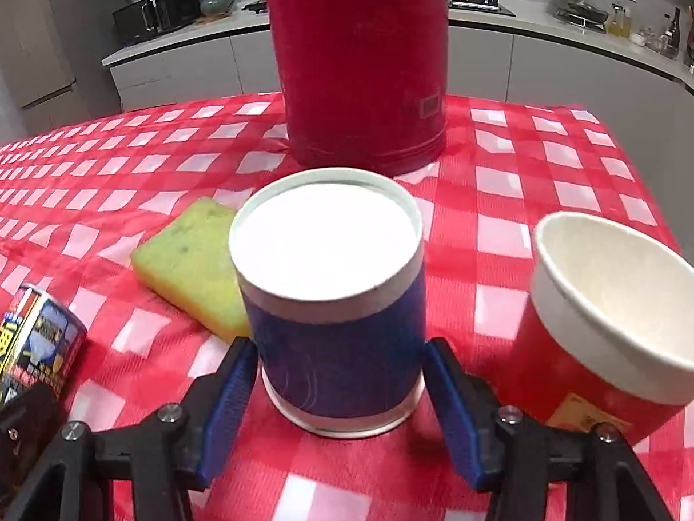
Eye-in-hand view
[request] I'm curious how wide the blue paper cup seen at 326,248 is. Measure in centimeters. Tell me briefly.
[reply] My estimate is 5.3 centimetres.
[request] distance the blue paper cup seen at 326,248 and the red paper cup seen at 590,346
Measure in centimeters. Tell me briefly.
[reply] About 7.4 centimetres apart.
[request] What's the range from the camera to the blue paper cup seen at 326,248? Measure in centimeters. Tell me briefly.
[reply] The blue paper cup seen at 326,248 sits about 9.9 centimetres away.
